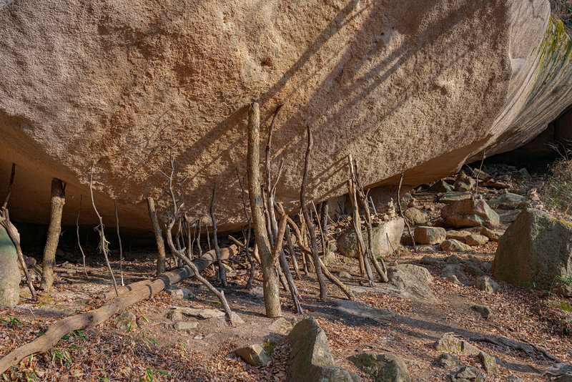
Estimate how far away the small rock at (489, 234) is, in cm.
818.0
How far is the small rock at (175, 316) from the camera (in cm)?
396.1
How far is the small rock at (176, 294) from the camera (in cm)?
469.1
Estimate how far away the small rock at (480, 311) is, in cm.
517.6
